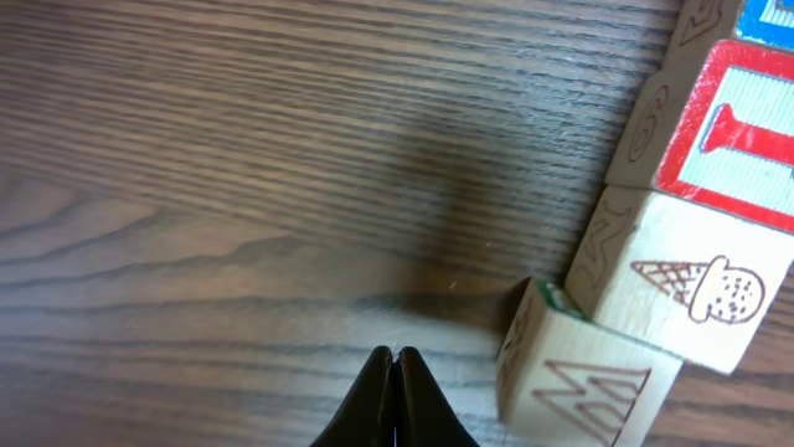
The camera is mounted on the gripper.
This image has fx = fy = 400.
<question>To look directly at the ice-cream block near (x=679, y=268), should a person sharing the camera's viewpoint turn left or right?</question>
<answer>Right.</answer>
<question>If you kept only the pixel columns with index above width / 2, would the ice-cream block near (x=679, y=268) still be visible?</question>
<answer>Yes.</answer>
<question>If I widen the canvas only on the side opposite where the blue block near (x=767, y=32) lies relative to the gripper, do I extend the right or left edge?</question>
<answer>Left.</answer>
